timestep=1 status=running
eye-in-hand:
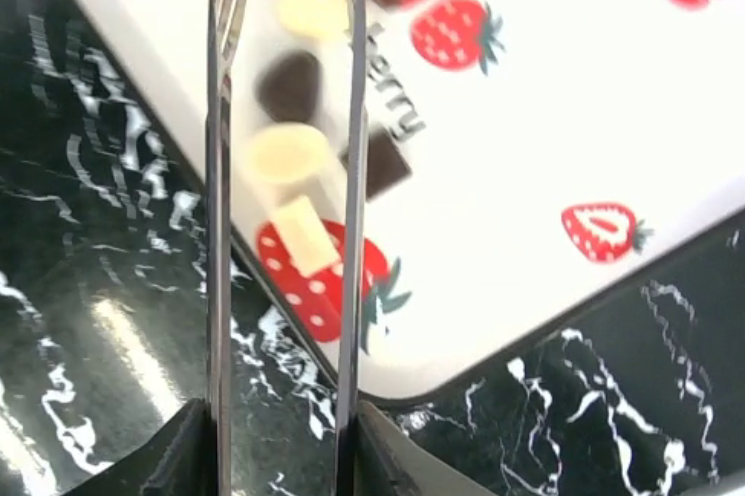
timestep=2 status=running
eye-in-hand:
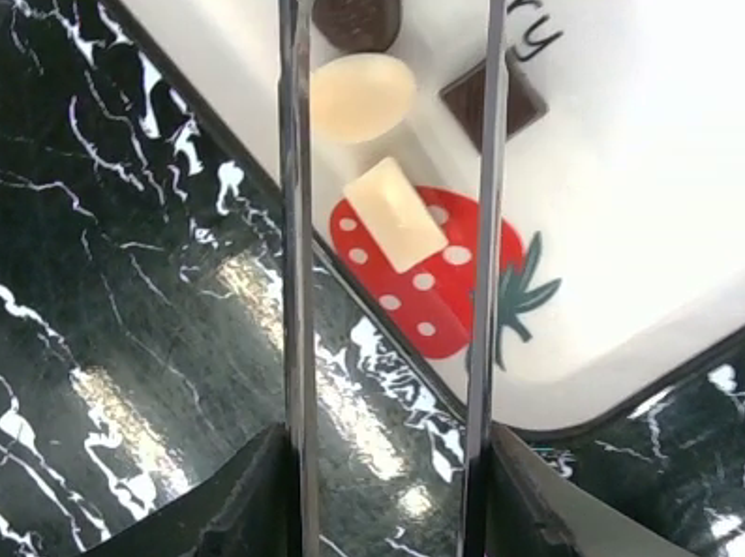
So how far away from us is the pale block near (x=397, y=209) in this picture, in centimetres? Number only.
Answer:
25.2
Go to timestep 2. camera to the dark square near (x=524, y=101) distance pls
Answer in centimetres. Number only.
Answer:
24.5
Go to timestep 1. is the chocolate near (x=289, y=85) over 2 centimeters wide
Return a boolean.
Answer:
True
